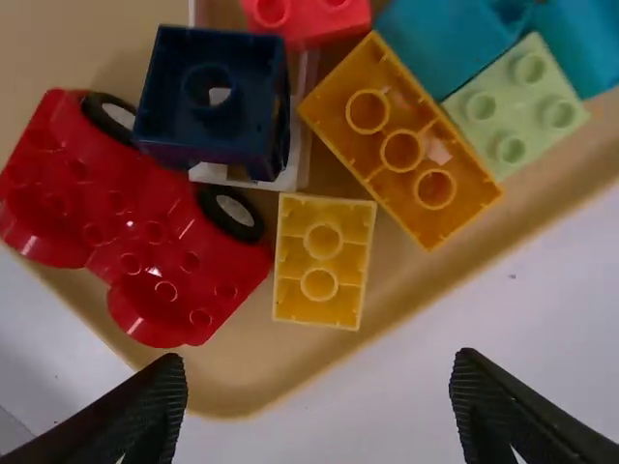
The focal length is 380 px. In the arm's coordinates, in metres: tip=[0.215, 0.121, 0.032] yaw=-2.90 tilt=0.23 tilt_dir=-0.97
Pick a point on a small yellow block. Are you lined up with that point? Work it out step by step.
Small yellow block: at (323, 260)
Going straight down, the gripper lands at: (328, 304)
Error right in the image ≈ -0.002 m
Error up in the image ≈ 0.016 m
Image right, in the arm's axes = (cos(yaw), sin(yaw)) = (cos(-2.90), sin(-2.90)) = (-0.971, -0.239)
Image up, in the arm's axes = (-sin(yaw), cos(yaw)) = (0.239, -0.971)
Move = error right * image right + error up * image up = -0.002 * (-0.971, -0.239) + 0.016 * (0.239, -0.971) = (0.006, -0.015) m
Goal = tip + move = (0.215, 0.121) + (0.006, -0.015) = (0.221, 0.106) m
Distance to move = sqrt(0.006^2 + (-0.015)^2) = 0.016 m
Lined up (within 0.02 m)? 0.016 < 0.02, so yes
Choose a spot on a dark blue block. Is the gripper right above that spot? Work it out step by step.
Dark blue block: at (173, 144)
Going straight down, the gripper lands at: (328, 304)
Error right in the image ≈ -0.037 m
Error up in the image ≈ 0.056 m
Image right, in the arm's axes = (cos(yaw), sin(yaw)) = (cos(-2.90), sin(-2.90)) = (-0.971, -0.239)
Image up, in the arm's axes = (-sin(yaw), cos(yaw)) = (0.239, -0.971)
Move = error right * image right + error up * image up = -0.037 * (-0.971, -0.239) + 0.056 * (0.239, -0.971) = (0.049, -0.046) m
Goal = tip + move = (0.215, 0.121) + (0.049, -0.046) = (0.264, 0.075) m
Distance to move = sqrt(0.049^2 + (-0.046)^2) = 0.067 m
Lined up (within 0.02 m)? 0.067 >= 0.02, so no
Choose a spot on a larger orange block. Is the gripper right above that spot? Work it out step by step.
Larger orange block: at (405, 127)
Going straight down, the gripper lands at: (328, 304)
Error right in the image ≈ 0.024 m
Error up in the image ≈ 0.060 m
Image right, in the arm's axes = (cos(yaw), sin(yaw)) = (cos(-2.90), sin(-2.90)) = (-0.971, -0.239)
Image up, in the arm's axes = (-sin(yaw), cos(yaw)) = (0.239, -0.971)
Move = error right * image right + error up * image up = 0.024 * (-0.971, -0.239) + 0.060 * (0.239, -0.971) = (-0.009, -0.064) m
Goal = tip + move = (0.215, 0.121) + (-0.009, -0.064) = (0.206, 0.057) m
Distance to move = sqrt((-0.009)^2 + (-0.064)^2) = 0.065 m
Lined up (within 0.02 m)? 0.065 >= 0.02, so no
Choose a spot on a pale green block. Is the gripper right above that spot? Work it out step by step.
Pale green block: at (527, 93)
Going straight down, the gripper lands at: (328, 304)
Error right in the image ≈ 0.058 m
Error up in the image ≈ 0.069 m
Image right, in the arm's axes = (cos(yaw), sin(yaw)) = (cos(-2.90), sin(-2.90)) = (-0.971, -0.239)
Image up, in the arm's axes = (-sin(yaw), cos(yaw)) = (0.239, -0.971)
Move = error right * image right + error up * image up = 0.058 * (-0.971, -0.239) + 0.069 * (0.239, -0.971) = (-0.040, -0.081) m
Goal = tip + move = (0.215, 0.121) + (-0.040, -0.081) = (0.175, 0.040) m
Distance to move = sqrt((-0.040)^2 + (-0.081)^2) = 0.090 m
Lined up (within 0.02 m)? 0.090 >= 0.02, so no
